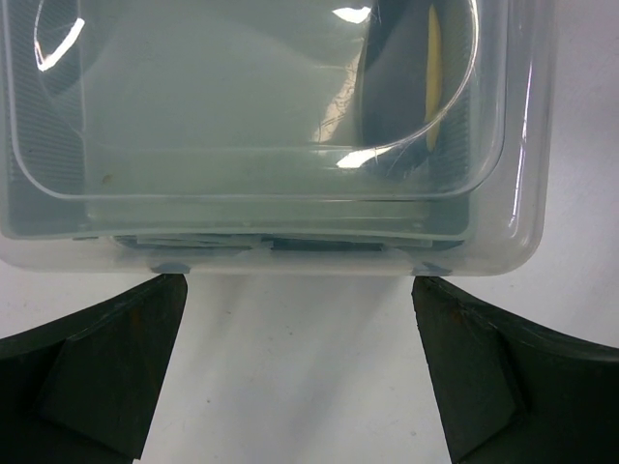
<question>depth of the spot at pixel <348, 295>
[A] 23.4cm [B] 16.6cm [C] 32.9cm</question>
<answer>C</answer>
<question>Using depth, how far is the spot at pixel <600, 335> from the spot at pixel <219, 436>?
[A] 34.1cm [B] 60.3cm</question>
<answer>A</answer>
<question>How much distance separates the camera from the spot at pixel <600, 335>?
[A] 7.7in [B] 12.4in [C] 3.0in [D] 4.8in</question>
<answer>B</answer>
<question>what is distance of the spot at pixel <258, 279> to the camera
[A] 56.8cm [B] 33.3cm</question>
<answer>B</answer>
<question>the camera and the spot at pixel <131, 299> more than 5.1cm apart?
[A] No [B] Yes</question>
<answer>B</answer>
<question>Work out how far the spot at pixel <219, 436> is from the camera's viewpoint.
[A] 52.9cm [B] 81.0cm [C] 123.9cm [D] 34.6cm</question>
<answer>D</answer>
